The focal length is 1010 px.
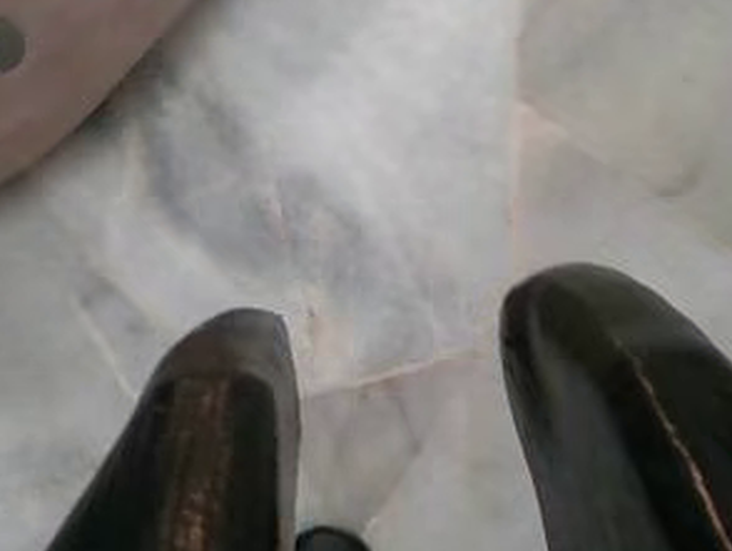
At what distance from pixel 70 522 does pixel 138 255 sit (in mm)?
623

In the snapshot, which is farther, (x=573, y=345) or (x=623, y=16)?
(x=623, y=16)

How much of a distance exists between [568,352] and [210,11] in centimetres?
65.9

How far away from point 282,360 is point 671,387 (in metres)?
0.034

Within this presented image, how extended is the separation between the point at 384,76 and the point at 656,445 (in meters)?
0.645

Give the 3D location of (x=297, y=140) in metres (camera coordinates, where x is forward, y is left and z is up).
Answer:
(0.688, 0.048, 0.091)

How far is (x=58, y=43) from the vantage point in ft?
1.888

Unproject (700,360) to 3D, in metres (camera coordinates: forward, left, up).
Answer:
(0.078, -0.025, -0.006)

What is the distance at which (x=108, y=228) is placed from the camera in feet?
2.222

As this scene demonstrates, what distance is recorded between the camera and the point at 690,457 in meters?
0.067

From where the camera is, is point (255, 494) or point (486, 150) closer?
point (255, 494)

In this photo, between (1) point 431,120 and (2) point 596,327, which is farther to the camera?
(1) point 431,120

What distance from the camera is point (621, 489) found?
0.072 m

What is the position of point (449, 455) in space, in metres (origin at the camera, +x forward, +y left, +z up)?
(0.653, -0.052, -0.115)

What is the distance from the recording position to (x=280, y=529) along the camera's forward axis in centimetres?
7.0

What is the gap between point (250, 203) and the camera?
2.233ft

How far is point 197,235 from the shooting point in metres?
0.677

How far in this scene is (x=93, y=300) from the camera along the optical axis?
67.0cm

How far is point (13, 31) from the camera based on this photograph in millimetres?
545
